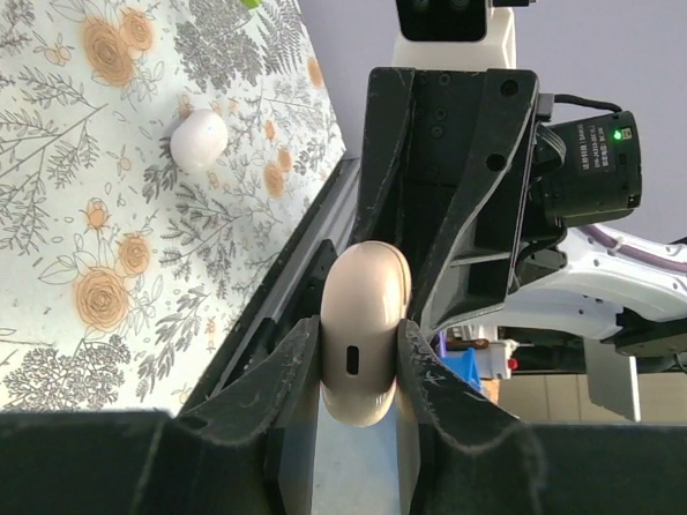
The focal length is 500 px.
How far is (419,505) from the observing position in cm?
7.7

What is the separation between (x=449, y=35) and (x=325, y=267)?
16.16 inches

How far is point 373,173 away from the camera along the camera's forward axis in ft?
0.674

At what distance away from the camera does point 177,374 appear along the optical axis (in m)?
0.380

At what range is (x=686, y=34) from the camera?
1.934 feet

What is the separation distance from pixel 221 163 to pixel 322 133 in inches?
9.86

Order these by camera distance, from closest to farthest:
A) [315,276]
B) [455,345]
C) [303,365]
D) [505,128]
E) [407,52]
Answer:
[303,365]
[505,128]
[407,52]
[315,276]
[455,345]

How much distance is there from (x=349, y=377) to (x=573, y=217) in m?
0.223

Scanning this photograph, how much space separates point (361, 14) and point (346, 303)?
0.635m

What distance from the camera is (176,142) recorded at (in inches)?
15.60

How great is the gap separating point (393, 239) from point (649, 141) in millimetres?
627

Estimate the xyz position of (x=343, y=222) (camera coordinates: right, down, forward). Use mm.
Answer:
(1, -50, 711)

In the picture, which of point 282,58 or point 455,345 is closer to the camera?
point 282,58

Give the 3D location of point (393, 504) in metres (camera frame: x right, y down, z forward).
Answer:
(0.079, 0.392, 0.776)

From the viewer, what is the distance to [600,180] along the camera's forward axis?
26.8 cm

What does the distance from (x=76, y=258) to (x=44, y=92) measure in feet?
0.331

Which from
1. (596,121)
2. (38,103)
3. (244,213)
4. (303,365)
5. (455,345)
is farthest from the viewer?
(455,345)

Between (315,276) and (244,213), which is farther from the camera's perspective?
(315,276)

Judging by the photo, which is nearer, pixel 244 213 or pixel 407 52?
pixel 407 52

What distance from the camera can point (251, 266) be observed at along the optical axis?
489 mm

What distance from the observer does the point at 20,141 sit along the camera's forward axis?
0.943 feet

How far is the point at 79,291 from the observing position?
31.2 cm

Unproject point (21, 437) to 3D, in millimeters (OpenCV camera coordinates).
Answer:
(-21, 12, 33)
